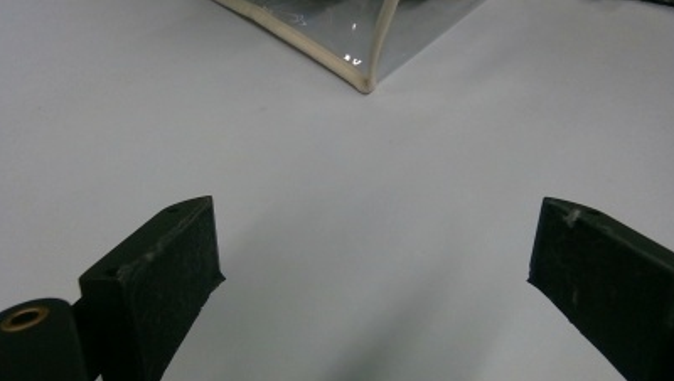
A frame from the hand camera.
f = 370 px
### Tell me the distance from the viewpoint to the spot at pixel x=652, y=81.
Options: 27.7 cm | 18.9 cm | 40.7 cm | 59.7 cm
27.7 cm

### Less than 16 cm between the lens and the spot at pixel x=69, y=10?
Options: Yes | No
No

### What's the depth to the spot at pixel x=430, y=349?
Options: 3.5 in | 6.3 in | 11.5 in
6.3 in

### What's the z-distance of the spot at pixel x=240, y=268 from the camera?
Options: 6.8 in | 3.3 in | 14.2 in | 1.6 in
6.8 in

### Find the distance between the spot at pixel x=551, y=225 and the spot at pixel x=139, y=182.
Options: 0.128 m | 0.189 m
0.189 m

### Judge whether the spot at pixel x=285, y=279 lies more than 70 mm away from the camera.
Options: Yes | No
Yes

